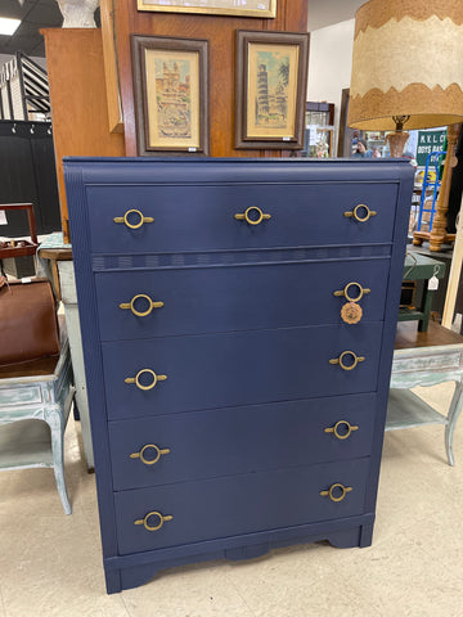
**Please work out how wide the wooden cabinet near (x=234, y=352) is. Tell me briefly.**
Looks like 0.83m.

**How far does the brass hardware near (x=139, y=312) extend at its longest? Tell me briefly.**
Roughly 0.11m.

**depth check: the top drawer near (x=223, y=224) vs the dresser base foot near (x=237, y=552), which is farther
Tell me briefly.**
the dresser base foot

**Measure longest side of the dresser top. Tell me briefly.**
0.85m.

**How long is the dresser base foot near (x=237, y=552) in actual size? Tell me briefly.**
0.80m.

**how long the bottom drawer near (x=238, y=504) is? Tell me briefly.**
around 0.74m

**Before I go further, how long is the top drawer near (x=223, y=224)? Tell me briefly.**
Around 0.76m, longest side.

